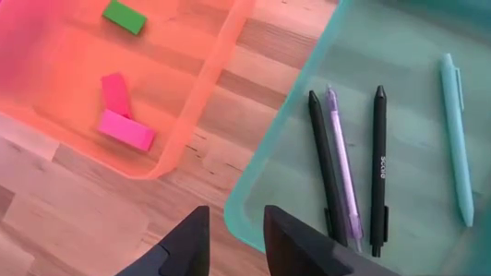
[request] What horizontal direction, left or right, takes the teal pen located at (450, 72) to the orange bin located at (51, 46) in this picture?
[reply] left
[request] In relation to the orange bin located at (51, 46), is the teal bin located at (387, 38) right or left in the image?
[reply] right
[request] As pictured, are the gripper fingers to the left or the right of the pink-red eraser located at (120, 127)?
[reply] right
[request] If the gripper moves 9 cm straight forward, do its fingertips overshoot the position level with the pink-red eraser located at (120, 127)? True or false?
[reply] false
[request] Answer down or up: on screen, which way is the orange bin located at (51, 46) from the pink-red eraser located at (120, 127)?
[reply] up
